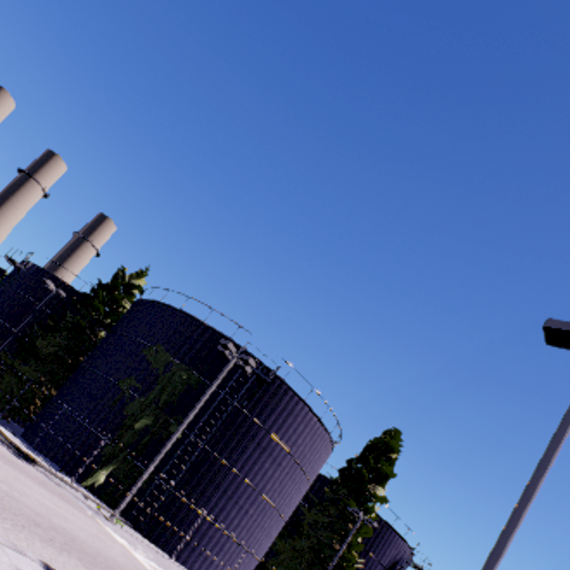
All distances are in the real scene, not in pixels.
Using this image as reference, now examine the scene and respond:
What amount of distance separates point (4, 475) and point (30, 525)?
15.4 feet

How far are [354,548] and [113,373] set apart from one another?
22.6 meters

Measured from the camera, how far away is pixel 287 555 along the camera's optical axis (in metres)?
39.8

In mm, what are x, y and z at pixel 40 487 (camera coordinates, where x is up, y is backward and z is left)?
(-7342, -18338, 8834)

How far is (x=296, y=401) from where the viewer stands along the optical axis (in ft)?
112

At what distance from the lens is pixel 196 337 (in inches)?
1324

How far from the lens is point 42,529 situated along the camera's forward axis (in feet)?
39.0

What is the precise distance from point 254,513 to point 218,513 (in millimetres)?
2743

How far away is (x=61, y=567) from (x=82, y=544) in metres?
4.28

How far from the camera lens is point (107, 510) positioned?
88.1 feet

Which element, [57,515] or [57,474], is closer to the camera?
[57,515]

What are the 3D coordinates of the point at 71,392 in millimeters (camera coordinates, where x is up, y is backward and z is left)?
(-7022, -33696, 13762)

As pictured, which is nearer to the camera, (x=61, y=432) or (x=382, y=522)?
(x=61, y=432)

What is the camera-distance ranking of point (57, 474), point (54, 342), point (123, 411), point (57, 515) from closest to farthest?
point (57, 515), point (57, 474), point (123, 411), point (54, 342)

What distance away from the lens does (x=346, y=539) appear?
3855 centimetres

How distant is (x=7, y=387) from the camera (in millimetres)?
38519

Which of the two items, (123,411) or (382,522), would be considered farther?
(382,522)

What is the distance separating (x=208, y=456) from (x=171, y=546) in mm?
5374

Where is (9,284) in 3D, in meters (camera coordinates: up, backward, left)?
(-0.10, -49.81, 25.83)

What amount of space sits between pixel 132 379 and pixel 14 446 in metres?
9.36

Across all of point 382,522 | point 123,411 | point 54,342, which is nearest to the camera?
point 123,411

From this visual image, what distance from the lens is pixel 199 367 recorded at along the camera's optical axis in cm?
3262

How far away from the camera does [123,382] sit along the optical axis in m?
32.4
